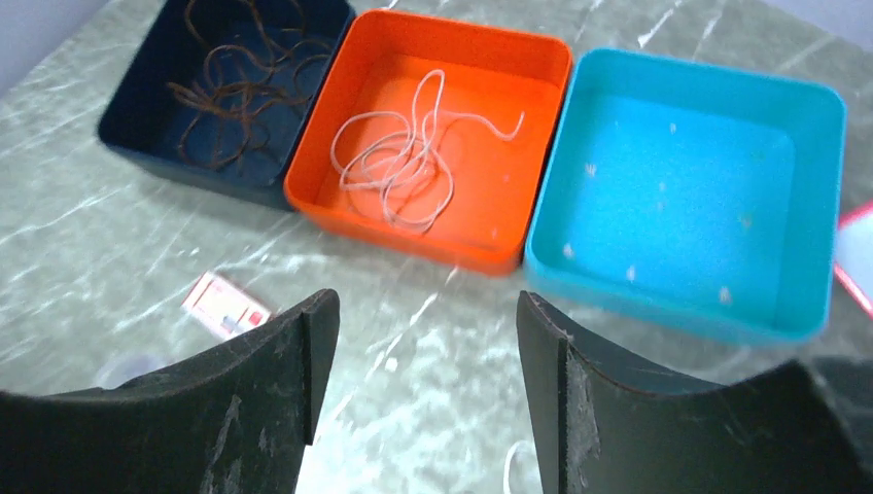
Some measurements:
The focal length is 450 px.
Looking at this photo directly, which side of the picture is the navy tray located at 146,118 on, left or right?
left
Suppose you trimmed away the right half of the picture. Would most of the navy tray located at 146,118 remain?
yes
